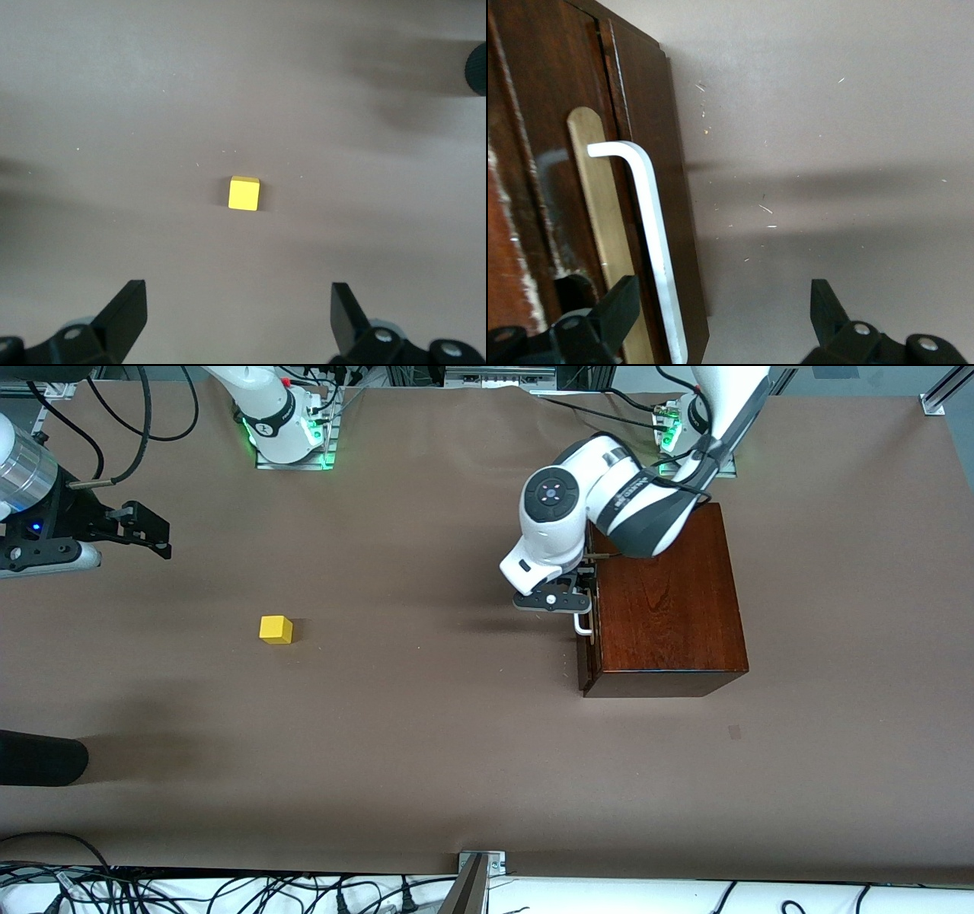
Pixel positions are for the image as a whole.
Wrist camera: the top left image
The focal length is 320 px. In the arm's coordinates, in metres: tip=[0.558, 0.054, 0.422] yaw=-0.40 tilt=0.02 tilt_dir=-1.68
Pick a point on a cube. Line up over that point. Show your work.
Cube: at (243, 194)
Where the gripper would land: (252, 177)
Gap right in the picture ≈ -0.018 m
Gap up in the picture ≈ -0.025 m
Picture right, in the arm's axes = (cos(yaw), sin(yaw)) = (cos(-0.40), sin(-0.40)) = (0.921, -0.389)
Picture up, in the arm's axes = (-sin(yaw), cos(yaw)) = (0.389, 0.921)
Move = gap right × picture right + gap up × picture up = -0.018 × (0.921, -0.389) + (-0.025) × (0.389, 0.921) = (-0.026, -0.016) m
Goal = tip + move = (0.558, 0.054) + (-0.026, -0.016) = (0.532, 0.038) m
Distance to move = √((-0.026)² + (-0.016)²) = 0.031 m
Lined up before the move (within 0.02 m)? 0.031 ≥ 0.02, so no
